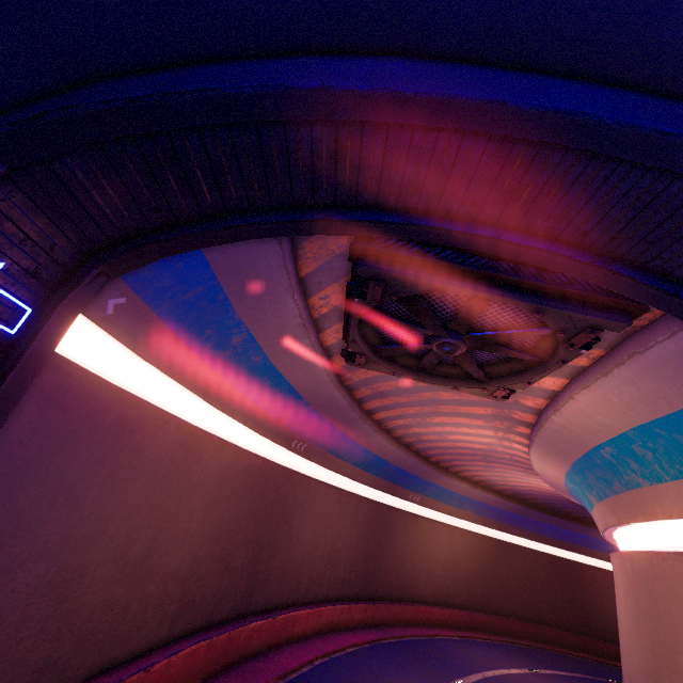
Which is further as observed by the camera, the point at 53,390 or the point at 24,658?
the point at 24,658

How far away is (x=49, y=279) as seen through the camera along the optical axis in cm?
514

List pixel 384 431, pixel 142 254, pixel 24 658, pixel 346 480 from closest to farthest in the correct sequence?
pixel 142 254 < pixel 24 658 < pixel 384 431 < pixel 346 480

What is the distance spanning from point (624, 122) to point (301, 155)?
4178 millimetres

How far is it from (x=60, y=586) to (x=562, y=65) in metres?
12.7

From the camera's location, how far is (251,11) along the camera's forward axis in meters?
4.01

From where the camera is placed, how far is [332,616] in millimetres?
20406

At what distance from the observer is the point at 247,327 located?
31.8ft

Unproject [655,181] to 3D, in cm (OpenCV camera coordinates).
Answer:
(434, -220, 471)

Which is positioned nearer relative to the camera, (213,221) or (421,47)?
(421,47)

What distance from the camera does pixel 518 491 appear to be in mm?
31609

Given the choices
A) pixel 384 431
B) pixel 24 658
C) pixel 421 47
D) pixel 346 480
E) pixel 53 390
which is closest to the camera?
pixel 421 47

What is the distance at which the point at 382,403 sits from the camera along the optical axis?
17.9 m

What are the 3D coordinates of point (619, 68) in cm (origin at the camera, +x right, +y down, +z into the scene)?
(346, -340, 425)

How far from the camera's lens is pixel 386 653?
19.5 m

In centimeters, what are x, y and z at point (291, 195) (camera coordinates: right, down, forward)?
(-86, -252, 591)

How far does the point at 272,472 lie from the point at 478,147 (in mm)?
15432

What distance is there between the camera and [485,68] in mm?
4492

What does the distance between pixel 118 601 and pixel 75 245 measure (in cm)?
924

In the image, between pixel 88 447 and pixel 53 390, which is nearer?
pixel 53 390

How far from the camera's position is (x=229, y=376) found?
1113cm

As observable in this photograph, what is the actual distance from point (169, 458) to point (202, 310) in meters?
4.75

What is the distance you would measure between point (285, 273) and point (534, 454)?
48.6ft
